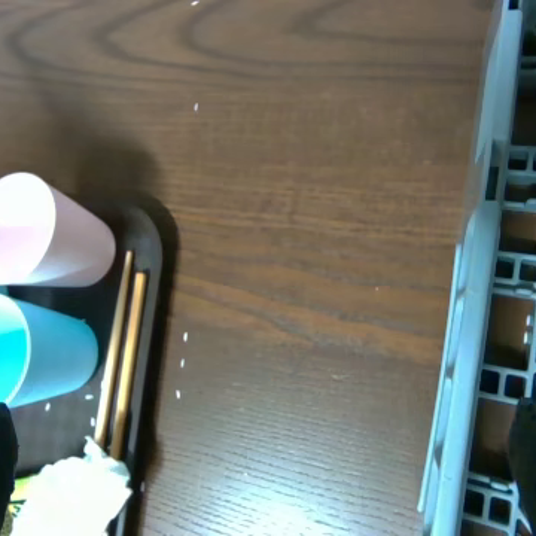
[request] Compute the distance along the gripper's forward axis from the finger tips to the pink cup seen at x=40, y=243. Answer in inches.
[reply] It's 8.8 inches.
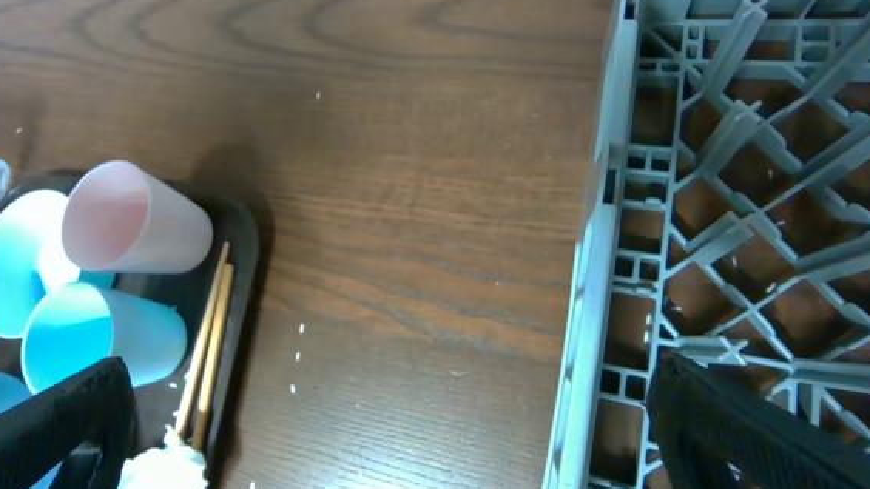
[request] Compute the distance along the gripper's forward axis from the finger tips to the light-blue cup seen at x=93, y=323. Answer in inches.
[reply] It's 8.3 inches.
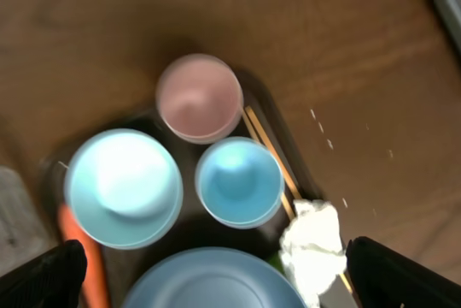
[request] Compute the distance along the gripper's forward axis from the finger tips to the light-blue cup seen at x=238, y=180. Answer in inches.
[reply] It's 7.0 inches.
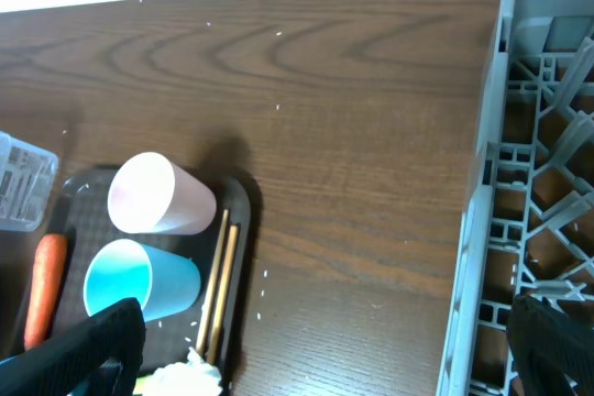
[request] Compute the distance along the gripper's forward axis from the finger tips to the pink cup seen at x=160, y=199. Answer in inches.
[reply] It's 9.0 inches.
